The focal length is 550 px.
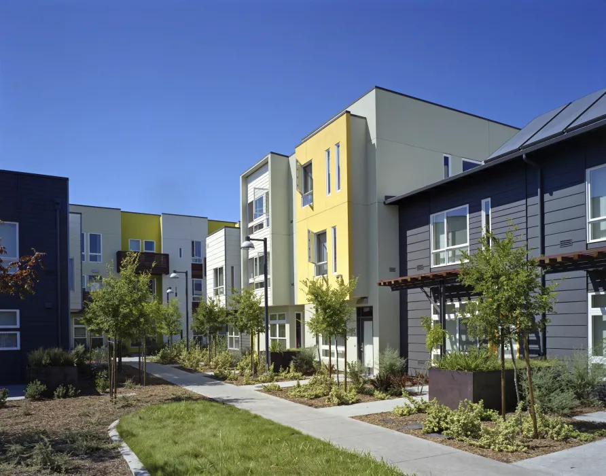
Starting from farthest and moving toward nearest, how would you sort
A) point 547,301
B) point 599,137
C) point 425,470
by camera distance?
point 599,137 → point 547,301 → point 425,470

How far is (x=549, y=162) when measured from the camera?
1486 cm

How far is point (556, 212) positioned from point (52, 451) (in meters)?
12.8

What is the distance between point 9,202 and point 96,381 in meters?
8.17

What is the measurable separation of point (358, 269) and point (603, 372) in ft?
32.0

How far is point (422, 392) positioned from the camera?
15.4 m

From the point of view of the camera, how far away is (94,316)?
17250 mm

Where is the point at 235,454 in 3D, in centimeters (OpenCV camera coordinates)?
(-105, 336, 855)

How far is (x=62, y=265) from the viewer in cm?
2145

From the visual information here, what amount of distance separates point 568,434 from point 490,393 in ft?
8.18

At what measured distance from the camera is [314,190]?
2311 centimetres

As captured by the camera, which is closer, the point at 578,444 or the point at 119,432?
the point at 578,444

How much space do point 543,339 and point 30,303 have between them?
17613 mm

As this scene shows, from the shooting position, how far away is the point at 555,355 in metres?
14.1

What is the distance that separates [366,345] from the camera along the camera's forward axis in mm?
21062

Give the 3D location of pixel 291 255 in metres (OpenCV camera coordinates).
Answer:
(-0.58, 0.84, 26.69)

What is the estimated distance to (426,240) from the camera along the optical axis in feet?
63.2

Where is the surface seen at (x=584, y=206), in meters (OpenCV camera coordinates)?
(7.01, -0.79, 13.72)

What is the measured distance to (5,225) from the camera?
2088 cm

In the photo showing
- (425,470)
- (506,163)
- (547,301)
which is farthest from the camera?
(506,163)

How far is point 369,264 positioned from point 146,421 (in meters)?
11.1

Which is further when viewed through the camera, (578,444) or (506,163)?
(506,163)

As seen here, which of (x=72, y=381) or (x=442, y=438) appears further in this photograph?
(x=72, y=381)
